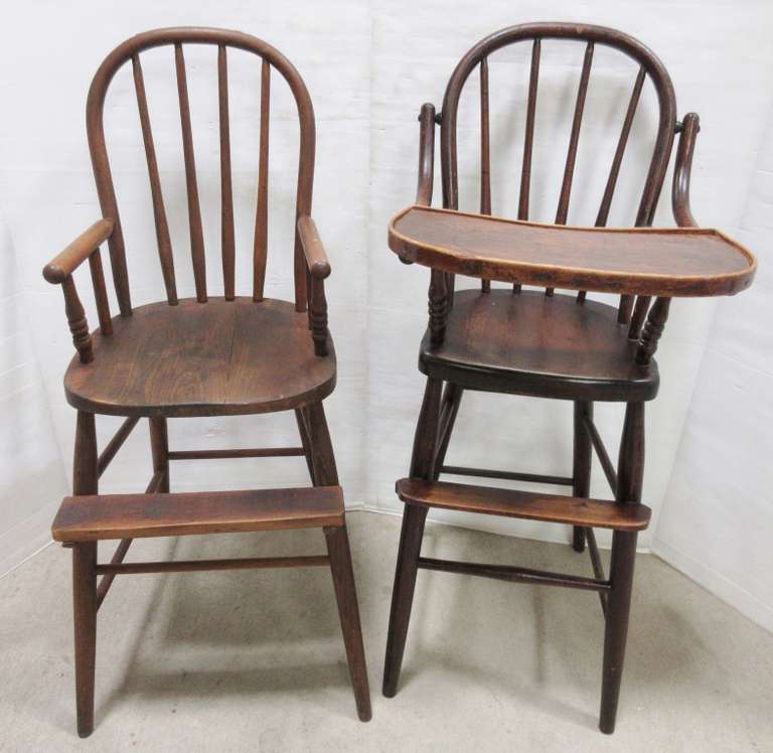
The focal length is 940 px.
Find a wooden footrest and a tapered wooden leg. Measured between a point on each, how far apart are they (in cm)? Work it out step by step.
Wooden footrest: pixel (194, 512), depth ≈ 124.5 cm
Tapered wooden leg: pixel (623, 563), depth ≈ 130.3 cm
Difference in the image plane ≈ 58.7 cm
Depth difference = 130.3 - 124.5 = 5.8 cm
Total distance = √(difference in the image plane² + depth difference²) = √(58.7² + 5.8²) = 59.0 cm
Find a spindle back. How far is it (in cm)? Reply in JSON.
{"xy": [532, 88], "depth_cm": 136.8}
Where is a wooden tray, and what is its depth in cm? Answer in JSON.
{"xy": [573, 255], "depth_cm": 108.7}
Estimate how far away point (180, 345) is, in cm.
136.2
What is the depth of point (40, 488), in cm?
170.3
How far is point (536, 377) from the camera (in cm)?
123.7
